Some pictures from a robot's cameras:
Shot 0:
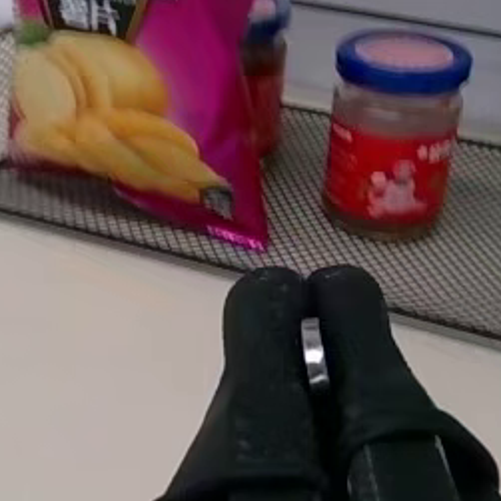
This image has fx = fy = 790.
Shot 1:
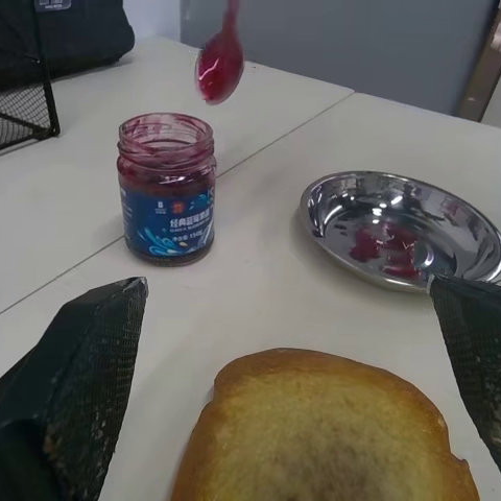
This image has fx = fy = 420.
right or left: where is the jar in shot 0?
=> right
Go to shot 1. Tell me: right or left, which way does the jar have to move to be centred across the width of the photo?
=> right
